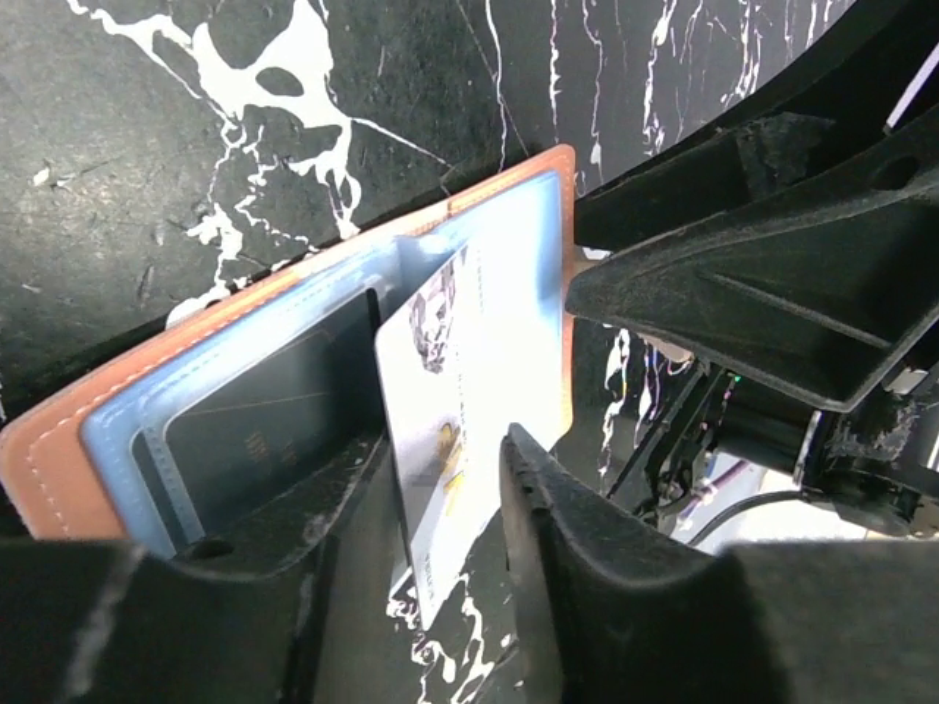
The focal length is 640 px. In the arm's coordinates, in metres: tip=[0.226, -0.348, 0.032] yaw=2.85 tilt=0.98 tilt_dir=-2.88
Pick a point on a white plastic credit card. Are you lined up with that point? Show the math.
White plastic credit card: at (430, 365)
Going straight down, the gripper lands at: (437, 430)
Error right in the picture ≈ -0.002 m
Error up in the picture ≈ 0.018 m
Picture right, in the arm's axes = (cos(yaw), sin(yaw)) = (cos(2.85), sin(2.85)) = (-0.958, 0.287)
Picture up, in the arm's axes = (-sin(yaw), cos(yaw)) = (-0.287, -0.958)
Move = error right × picture right + error up × picture up = -0.002 × (-0.958, 0.287) + 0.018 × (-0.287, -0.958) = (-0.003, -0.018) m
Goal = tip + move = (0.226, -0.348) + (-0.003, -0.018) = (0.223, -0.366) m
Distance to move = √((-0.003)² + (-0.018)²) = 0.018 m
Lined up (within 0.02 m)? 0.018 < 0.02, so yes
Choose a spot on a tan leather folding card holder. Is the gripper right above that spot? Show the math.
Tan leather folding card holder: at (65, 448)
Going straight down, the gripper lands at: (437, 430)
Error right in the picture ≈ -0.073 m
Error up in the picture ≈ 0.028 m, after correcting for the viewing angle (in raw pixels, the point is below the landing spot)
Picture right, in the arm's axes = (cos(yaw), sin(yaw)) = (cos(2.85), sin(2.85)) = (-0.958, 0.287)
Picture up, in the arm's axes = (-sin(yaw), cos(yaw)) = (-0.287, -0.958)
Move = error right × picture right + error up × picture up = -0.073 × (-0.958, 0.287) + 0.028 × (-0.287, -0.958) = (0.062, -0.048) m
Goal = tip + move = (0.226, -0.348) + (0.062, -0.048) = (0.288, -0.396) m
Distance to move = √(0.062² + (-0.048)²) = 0.078 m
Lined up (within 0.02 m)? 0.078 ≥ 0.02, so no
